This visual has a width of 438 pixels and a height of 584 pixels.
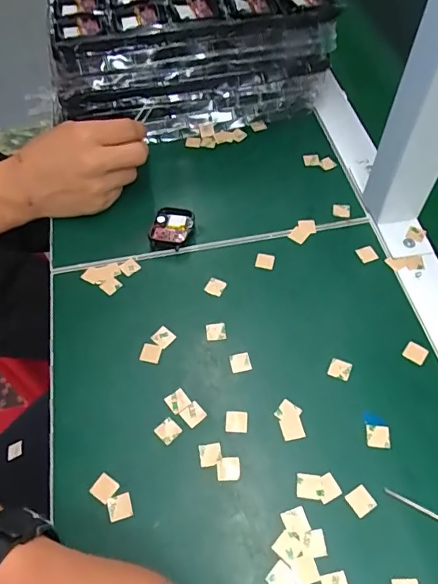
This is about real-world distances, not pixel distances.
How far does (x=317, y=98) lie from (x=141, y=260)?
0.275 metres

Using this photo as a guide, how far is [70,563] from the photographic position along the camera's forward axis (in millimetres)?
241

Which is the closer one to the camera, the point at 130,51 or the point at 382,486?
the point at 382,486

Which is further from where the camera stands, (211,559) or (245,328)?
(245,328)

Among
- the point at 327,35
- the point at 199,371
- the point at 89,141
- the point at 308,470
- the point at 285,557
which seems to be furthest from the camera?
the point at 327,35

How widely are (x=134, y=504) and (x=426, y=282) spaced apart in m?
0.297

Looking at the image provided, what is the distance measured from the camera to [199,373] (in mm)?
364

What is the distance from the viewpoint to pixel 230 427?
33.6cm

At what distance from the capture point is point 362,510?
0.302m

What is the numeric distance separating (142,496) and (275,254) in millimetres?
232

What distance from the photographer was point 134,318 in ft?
1.282

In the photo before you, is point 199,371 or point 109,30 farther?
point 109,30

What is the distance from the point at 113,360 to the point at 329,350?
172 millimetres

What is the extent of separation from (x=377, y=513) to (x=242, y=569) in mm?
94

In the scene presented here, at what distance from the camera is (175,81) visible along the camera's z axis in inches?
18.63

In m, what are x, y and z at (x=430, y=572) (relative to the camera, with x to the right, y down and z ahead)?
(0.129, 0.172, 0.282)

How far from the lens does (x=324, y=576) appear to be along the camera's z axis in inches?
11.09

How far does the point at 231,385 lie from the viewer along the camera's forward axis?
0.356 meters

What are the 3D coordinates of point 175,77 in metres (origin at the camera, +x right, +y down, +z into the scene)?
(-0.043, -0.211, 0.470)

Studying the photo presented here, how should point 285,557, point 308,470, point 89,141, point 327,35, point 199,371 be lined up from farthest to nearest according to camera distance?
1. point 327,35
2. point 89,141
3. point 199,371
4. point 308,470
5. point 285,557

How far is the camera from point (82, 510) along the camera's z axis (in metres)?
0.305

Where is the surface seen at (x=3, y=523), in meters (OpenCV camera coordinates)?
(-0.114, 0.123, 0.240)
